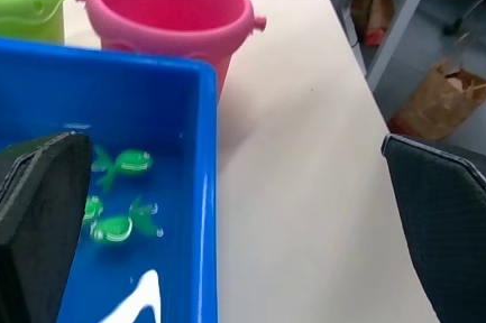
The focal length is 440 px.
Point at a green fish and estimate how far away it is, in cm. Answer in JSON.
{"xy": [112, 230], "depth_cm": 21.3}
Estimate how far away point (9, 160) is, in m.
0.07
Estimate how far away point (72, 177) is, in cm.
8.3
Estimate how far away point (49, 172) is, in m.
0.07
